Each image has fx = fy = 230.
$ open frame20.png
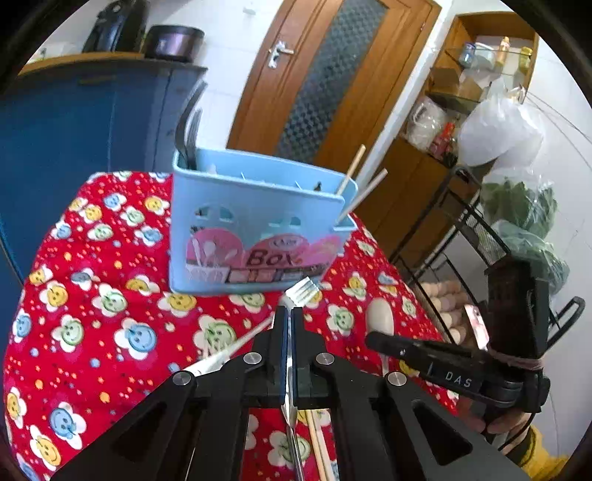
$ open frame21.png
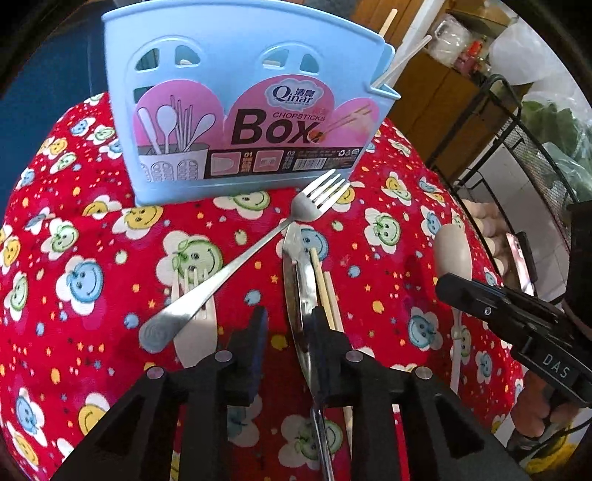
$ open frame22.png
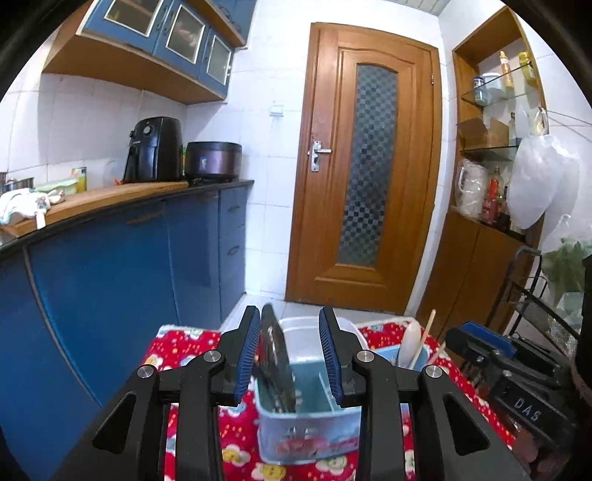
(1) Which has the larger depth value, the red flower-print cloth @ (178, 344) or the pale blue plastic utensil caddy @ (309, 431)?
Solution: Between the red flower-print cloth @ (178, 344) and the pale blue plastic utensil caddy @ (309, 431), the more distant from the lens is the red flower-print cloth.
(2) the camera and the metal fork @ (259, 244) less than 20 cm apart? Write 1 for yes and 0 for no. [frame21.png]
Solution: 1
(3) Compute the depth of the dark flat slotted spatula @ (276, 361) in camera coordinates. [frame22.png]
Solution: The camera sees the dark flat slotted spatula @ (276, 361) at a depth of 17.8 cm.
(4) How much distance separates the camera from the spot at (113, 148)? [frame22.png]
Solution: The spot at (113, 148) has a depth from the camera of 73.7 cm.
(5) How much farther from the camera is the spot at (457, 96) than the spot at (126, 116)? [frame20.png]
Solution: Compared with the spot at (126, 116), the spot at (457, 96) is farther from the lens by 15.8 cm.
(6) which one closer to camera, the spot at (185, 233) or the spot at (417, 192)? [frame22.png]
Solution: Of the spot at (185, 233) and the spot at (417, 192), the one in front from the camera's view is the spot at (185, 233).
